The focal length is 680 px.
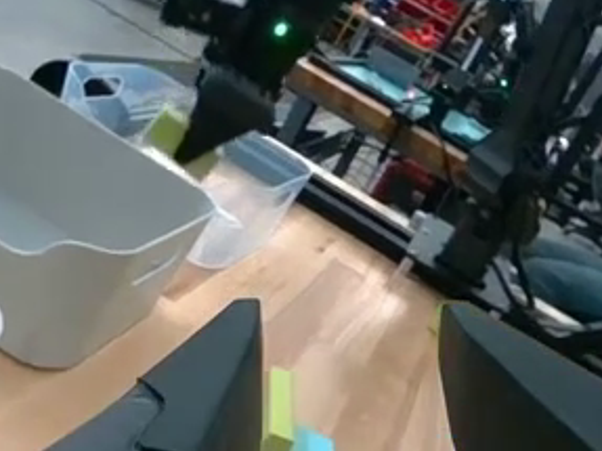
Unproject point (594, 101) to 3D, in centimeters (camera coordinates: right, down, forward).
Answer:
(29.3, -12.4, 67.2)

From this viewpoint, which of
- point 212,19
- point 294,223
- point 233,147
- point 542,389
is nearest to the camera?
point 542,389

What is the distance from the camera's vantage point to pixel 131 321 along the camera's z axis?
401 millimetres

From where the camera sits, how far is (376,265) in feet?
2.37

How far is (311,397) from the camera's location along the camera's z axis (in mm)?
445

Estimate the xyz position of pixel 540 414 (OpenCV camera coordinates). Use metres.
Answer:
(0.025, 0.020, 0.070)

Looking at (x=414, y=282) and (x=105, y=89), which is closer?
(x=105, y=89)

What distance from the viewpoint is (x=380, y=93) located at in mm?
1955

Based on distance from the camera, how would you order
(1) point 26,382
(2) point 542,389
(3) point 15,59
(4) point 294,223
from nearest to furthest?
1. (2) point 542,389
2. (1) point 26,382
3. (4) point 294,223
4. (3) point 15,59

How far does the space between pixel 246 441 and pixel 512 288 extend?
719 mm

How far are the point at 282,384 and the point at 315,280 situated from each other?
0.765 feet

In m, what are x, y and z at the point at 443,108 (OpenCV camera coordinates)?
(0.410, -0.338, 1.945)

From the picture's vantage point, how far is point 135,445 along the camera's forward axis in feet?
0.21

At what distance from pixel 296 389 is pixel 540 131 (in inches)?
15.63

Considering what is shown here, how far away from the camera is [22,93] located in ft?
1.51

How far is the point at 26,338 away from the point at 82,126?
173mm

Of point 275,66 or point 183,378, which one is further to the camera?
point 275,66

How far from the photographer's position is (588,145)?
2.252 ft

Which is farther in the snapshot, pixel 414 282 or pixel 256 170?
pixel 414 282

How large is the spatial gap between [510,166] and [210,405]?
668 millimetres

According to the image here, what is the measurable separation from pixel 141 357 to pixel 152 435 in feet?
1.13

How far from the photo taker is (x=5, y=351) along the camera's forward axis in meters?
0.34

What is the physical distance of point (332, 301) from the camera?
59.5cm
